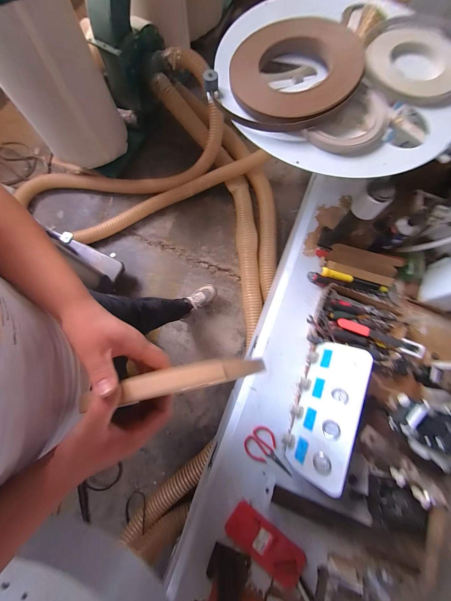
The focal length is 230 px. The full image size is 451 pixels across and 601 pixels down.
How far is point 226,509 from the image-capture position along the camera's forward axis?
0.736 metres

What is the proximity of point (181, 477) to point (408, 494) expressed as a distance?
0.952 meters

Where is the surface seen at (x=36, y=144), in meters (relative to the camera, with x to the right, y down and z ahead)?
(-1.356, -1.120, 1.682)

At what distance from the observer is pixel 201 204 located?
5.182ft

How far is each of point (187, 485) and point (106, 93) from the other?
2123 millimetres

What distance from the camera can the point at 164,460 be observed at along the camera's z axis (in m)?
1.252

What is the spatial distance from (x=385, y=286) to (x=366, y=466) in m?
0.599

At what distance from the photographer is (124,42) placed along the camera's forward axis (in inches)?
48.63

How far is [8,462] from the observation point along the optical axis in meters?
0.252

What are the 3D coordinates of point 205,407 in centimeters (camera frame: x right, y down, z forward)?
(-11.2, 59.5, 130.0)

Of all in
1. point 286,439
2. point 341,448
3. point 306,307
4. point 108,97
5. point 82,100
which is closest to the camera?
point 341,448

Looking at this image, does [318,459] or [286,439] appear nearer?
[318,459]

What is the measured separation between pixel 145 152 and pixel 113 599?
6.910ft

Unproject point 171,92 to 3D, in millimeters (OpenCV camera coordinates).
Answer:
(-324, -1243, 1399)

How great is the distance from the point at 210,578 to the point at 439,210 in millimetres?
1303

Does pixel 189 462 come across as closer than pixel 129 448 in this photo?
No

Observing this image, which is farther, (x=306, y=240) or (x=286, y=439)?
(x=306, y=240)

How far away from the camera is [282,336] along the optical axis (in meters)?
0.845

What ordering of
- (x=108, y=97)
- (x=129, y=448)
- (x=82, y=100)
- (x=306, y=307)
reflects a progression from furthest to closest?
1. (x=108, y=97)
2. (x=82, y=100)
3. (x=306, y=307)
4. (x=129, y=448)

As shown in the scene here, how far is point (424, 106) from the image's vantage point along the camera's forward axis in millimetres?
654

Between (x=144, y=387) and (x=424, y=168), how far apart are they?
125.1cm

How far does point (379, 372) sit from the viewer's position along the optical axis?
0.816 metres

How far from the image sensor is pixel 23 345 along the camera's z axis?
0.275 meters
